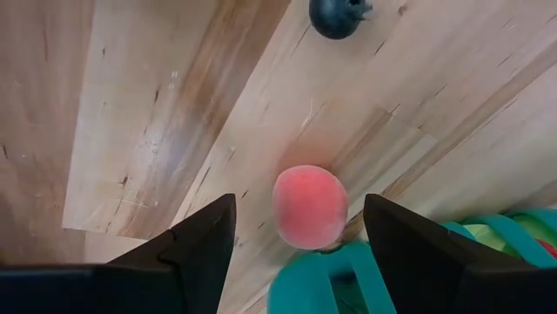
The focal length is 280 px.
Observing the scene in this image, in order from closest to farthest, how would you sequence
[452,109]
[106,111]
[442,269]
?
[442,269]
[106,111]
[452,109]

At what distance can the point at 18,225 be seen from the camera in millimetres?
122

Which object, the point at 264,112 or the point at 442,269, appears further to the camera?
the point at 264,112

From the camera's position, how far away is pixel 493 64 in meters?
0.099

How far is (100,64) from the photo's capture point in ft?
0.263

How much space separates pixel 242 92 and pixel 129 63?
0.034 meters

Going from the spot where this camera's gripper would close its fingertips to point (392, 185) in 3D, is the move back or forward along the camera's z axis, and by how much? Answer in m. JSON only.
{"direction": "forward", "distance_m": 0.031}

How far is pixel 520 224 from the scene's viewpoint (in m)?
0.153

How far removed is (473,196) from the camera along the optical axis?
16.0cm

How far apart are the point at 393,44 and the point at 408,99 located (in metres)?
0.024

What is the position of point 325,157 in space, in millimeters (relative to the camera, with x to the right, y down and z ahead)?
(19, -1, 120)

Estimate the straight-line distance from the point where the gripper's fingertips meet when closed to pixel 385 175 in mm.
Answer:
48

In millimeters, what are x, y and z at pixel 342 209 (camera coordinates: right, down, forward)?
(24, 19, 108)

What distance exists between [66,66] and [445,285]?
4.48 inches

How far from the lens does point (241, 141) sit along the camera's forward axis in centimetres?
10.7

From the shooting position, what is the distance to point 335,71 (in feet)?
0.303

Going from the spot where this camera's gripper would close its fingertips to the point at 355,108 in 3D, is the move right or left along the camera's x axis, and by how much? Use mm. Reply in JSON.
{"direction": "right", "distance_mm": 18}

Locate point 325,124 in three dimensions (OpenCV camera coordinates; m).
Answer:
(0.017, -0.013, 0.107)

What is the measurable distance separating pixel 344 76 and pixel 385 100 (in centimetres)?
2.1

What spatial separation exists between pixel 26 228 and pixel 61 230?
1.3 cm

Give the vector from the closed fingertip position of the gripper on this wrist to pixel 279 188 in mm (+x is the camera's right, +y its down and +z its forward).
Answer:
(-10, -7, 4)

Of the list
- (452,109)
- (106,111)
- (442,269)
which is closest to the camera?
(442,269)

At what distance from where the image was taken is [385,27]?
8.5 centimetres

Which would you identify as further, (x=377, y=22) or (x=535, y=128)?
(x=535, y=128)

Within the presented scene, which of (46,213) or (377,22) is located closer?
(377,22)

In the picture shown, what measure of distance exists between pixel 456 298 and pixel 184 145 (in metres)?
0.093

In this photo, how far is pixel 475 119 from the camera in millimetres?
117
